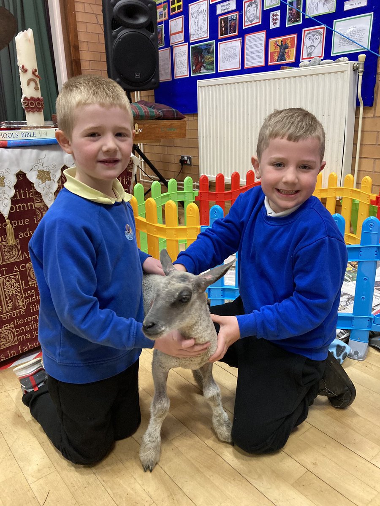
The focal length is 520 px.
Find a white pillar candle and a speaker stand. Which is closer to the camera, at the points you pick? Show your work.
White pillar candle: pixel (30, 79), depth ≈ 146.7 cm
Speaker stand: pixel (145, 157), depth ≈ 284.9 cm
Depths: 146.7 < 284.9
Closer to the camera: white pillar candle
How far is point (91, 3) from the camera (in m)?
3.099
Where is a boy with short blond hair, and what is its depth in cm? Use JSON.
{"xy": [90, 285], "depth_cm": 106.1}
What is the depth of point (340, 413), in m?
1.301
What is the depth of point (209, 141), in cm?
291.5
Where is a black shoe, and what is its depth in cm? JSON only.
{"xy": [336, 384], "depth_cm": 128.6}
